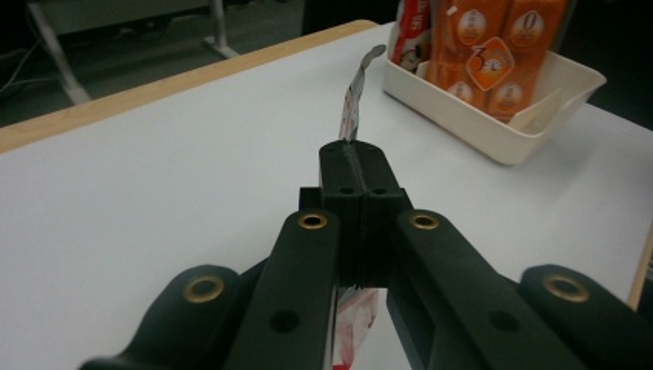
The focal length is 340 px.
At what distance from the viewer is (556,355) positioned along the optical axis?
44 mm

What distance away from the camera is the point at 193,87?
1.504ft

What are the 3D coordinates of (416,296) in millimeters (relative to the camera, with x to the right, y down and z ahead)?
(19, 23, 70)

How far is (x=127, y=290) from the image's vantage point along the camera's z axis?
0.811ft

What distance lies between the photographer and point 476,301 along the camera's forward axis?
0.054 m

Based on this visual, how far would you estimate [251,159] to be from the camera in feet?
1.180

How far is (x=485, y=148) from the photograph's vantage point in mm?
394

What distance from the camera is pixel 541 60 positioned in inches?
16.03

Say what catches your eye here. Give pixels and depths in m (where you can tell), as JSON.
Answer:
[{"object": "tray", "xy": [493, 142], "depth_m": 0.381}, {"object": "thin packet", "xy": [353, 108]}]

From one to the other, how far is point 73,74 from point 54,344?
1623mm

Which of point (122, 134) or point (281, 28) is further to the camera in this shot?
point (281, 28)

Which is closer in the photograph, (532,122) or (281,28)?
(532,122)

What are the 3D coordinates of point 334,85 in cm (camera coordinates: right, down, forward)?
(1.2, -14.6, 48.8)

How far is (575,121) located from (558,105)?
0.309 ft

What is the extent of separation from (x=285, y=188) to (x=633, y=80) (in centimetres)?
57.5

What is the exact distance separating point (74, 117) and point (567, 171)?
1.953ft

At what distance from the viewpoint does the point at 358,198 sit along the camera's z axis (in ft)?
0.290

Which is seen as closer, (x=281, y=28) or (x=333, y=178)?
(x=333, y=178)
